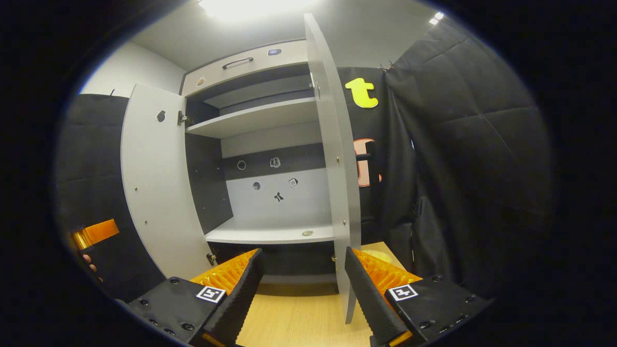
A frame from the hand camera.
Which is further into the scene, the point at column 411, row 156 or the point at column 242, row 82?
The point at column 411, row 156 is the more distant one.
Give me the range from the camera to the point at column 214, row 244.
55.2cm or so.
How far does the camera sit from the point at column 195, row 267?
Its depth is about 38.4cm.
